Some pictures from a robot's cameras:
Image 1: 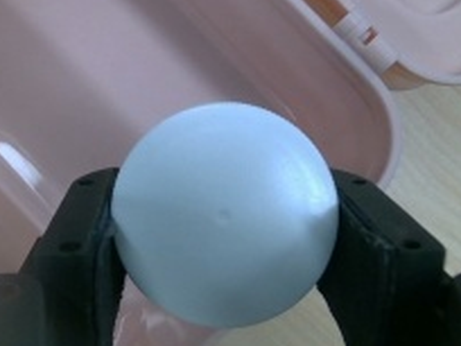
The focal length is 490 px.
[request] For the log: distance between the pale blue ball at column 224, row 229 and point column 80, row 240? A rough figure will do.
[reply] 1 inch
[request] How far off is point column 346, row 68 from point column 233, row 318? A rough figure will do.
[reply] 4 inches
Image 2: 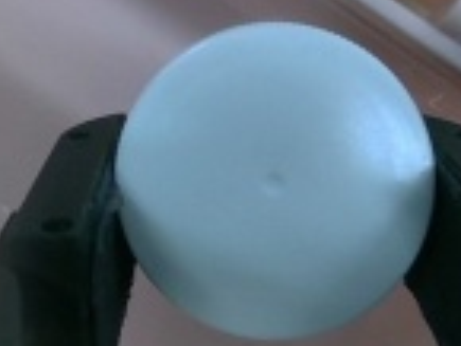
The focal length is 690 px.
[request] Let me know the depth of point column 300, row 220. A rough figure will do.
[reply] 3 inches
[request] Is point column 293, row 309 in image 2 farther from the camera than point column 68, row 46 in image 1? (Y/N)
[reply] N
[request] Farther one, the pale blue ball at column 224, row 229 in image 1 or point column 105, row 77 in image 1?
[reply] point column 105, row 77 in image 1
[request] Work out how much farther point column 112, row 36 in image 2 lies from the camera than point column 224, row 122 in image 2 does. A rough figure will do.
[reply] 6 inches
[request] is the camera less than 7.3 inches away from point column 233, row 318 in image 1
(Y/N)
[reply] Y
